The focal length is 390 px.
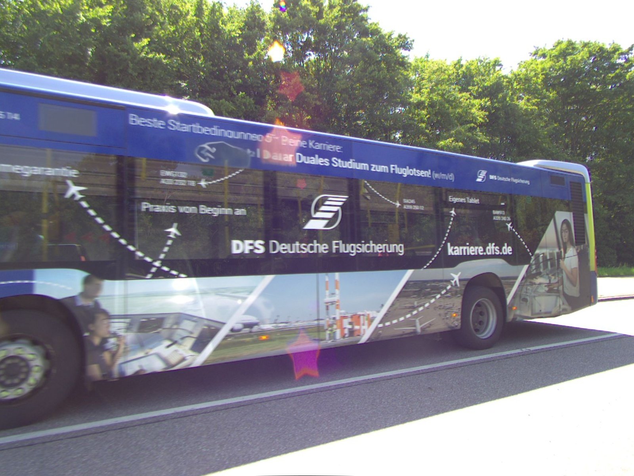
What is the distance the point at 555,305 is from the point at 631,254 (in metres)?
32.8

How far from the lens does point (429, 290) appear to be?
5555 millimetres

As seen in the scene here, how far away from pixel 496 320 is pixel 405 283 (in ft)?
6.46

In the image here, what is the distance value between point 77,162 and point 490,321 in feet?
21.0

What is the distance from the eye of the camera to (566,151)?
28701mm

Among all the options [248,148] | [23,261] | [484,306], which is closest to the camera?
[23,261]

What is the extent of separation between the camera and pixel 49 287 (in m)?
3.31

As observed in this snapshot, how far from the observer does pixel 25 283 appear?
3228 millimetres

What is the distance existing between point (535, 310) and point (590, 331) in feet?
4.26

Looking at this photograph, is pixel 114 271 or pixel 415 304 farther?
pixel 415 304

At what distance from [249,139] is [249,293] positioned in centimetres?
165

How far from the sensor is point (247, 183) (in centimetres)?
515

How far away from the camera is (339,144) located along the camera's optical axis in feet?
16.2

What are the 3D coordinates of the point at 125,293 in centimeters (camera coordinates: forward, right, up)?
(414, -206, -57)

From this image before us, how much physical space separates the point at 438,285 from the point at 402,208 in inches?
127

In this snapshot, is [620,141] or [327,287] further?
[620,141]

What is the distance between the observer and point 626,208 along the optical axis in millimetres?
34705

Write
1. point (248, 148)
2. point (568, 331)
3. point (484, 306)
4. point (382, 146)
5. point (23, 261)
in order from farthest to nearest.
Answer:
point (568, 331) > point (484, 306) > point (382, 146) > point (248, 148) > point (23, 261)

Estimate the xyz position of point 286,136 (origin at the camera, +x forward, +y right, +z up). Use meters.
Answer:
(4.57, -0.36, 1.14)

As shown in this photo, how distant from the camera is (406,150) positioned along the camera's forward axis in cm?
552

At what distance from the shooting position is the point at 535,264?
22.2ft

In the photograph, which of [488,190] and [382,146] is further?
[488,190]

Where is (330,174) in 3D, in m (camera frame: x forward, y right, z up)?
(4.83, 0.16, 0.76)
